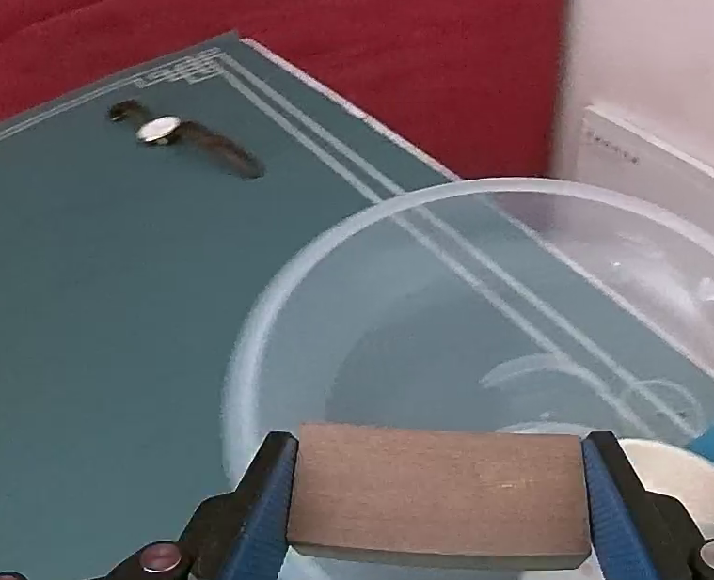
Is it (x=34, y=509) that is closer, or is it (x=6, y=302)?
(x=34, y=509)

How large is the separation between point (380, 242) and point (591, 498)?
0.557ft

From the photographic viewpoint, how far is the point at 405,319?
252mm

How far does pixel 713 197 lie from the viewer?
69.2 centimetres

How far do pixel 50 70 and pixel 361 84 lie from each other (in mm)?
362

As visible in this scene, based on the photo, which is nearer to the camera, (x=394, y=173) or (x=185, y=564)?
(x=185, y=564)

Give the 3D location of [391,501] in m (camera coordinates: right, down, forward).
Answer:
(0.006, 0.040, 0.106)

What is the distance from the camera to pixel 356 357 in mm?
235

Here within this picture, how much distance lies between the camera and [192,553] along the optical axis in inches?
3.14

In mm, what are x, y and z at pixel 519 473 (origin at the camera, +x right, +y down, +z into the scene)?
(31, 36, 106)

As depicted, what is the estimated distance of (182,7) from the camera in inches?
20.22

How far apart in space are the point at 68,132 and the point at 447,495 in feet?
1.464

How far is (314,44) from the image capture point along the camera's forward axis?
61.0 cm

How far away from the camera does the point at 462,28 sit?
696mm

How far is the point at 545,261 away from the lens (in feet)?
0.893

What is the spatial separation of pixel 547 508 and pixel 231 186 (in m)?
0.288

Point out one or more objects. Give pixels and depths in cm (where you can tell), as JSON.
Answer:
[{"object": "wristwatch", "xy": [180, 134], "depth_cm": 37.9}, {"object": "brown wooden block", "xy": [438, 501], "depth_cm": 10.5}, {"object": "clear bowl", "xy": [293, 308]}, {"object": "white cup", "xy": [692, 482], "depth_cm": 14.8}]

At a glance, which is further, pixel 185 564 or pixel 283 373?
pixel 283 373
